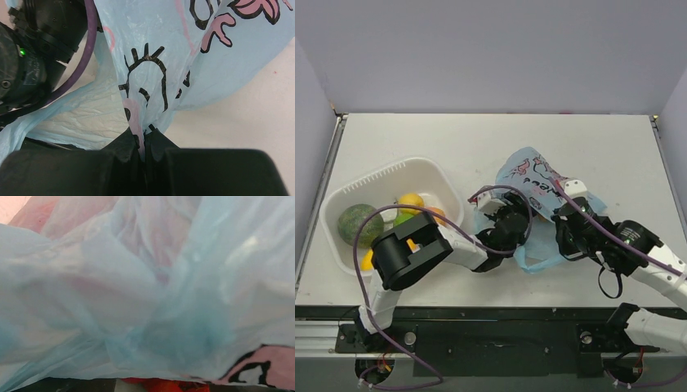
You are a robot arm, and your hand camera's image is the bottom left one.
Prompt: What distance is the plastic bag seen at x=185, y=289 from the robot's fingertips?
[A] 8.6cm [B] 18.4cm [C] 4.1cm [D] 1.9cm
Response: A

